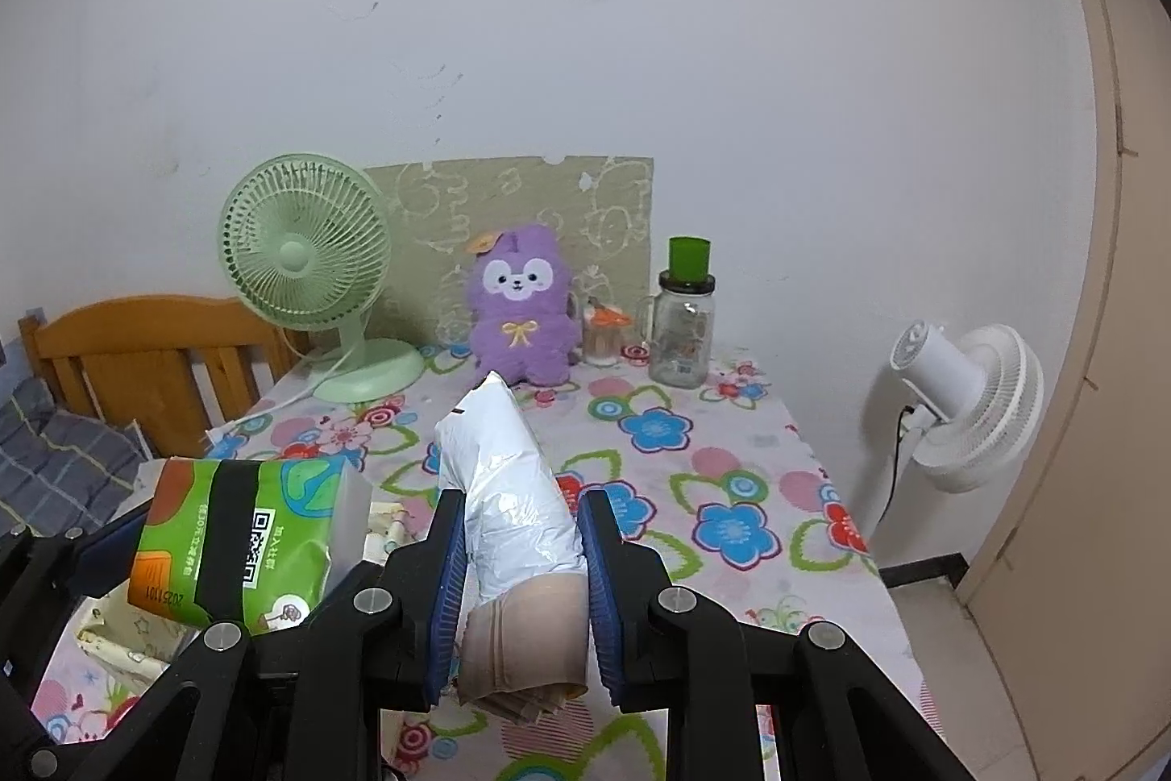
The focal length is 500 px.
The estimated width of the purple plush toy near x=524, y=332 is 12.5 cm.
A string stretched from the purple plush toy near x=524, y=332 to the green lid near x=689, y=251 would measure 22.7 cm.
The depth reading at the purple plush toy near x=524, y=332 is 62.1 cm.
